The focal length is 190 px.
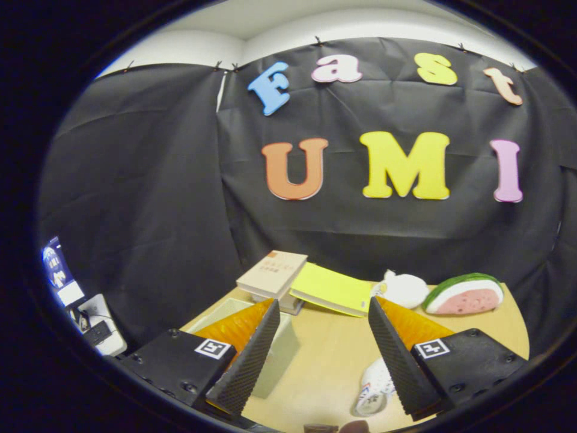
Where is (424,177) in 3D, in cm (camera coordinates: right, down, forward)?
(51.0, -17.9, 59.7)

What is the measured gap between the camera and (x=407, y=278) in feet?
1.587

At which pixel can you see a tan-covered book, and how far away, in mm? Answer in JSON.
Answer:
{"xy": [273, 273], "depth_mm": 624}

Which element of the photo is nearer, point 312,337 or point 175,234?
point 312,337

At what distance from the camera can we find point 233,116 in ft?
3.129

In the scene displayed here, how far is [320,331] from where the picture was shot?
47.2 cm

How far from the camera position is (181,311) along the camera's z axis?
801 mm

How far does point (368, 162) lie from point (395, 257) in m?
0.476

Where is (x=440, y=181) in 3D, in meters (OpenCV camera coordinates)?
(0.574, -0.164, 0.563)

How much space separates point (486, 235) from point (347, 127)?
81.1 centimetres

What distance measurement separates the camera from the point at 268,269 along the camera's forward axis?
2.152 feet

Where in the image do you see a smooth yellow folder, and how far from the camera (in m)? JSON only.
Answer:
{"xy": [333, 288], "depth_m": 0.559}

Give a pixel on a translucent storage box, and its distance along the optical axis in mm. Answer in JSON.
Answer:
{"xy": [279, 352], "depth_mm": 327}

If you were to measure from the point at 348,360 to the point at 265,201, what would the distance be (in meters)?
0.849

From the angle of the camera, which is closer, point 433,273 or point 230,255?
point 433,273

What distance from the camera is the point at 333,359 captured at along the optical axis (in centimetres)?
35.3

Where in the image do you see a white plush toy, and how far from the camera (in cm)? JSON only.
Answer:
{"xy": [405, 288], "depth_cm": 46.2}

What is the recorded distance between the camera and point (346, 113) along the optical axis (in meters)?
0.691

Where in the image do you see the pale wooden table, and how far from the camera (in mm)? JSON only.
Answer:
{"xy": [327, 355], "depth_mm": 373}

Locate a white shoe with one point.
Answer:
(374,388)

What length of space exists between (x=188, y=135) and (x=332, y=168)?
797mm

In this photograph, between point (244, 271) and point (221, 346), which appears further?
point (244, 271)

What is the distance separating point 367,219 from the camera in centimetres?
74.6
